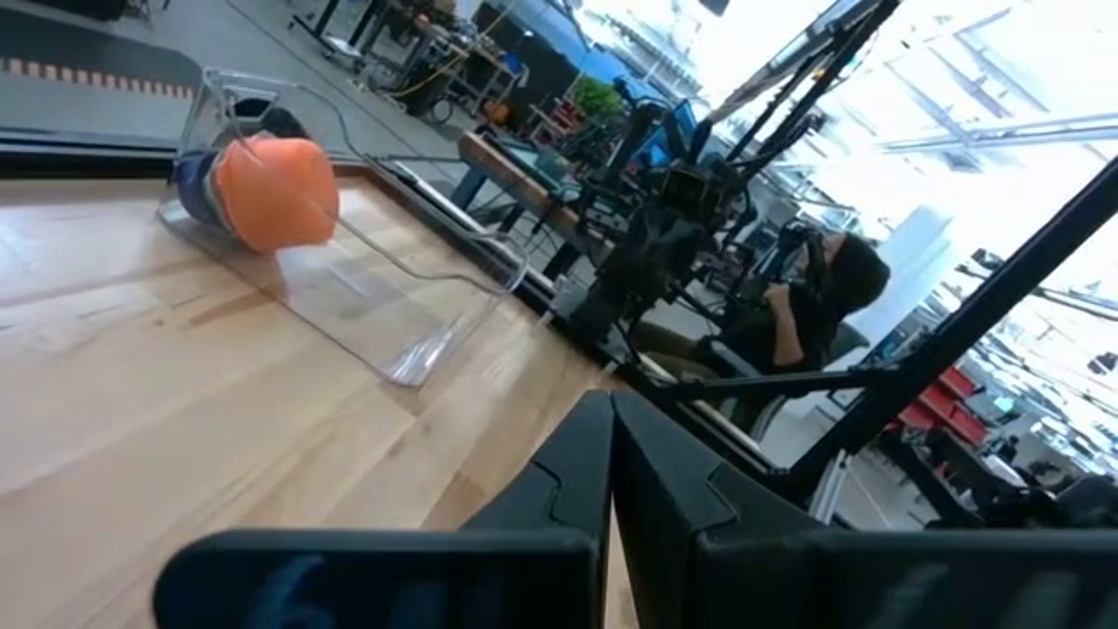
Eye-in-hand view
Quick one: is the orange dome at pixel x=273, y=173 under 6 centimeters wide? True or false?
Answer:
False.
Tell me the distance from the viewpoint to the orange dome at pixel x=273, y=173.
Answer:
It's 0.394 meters away.
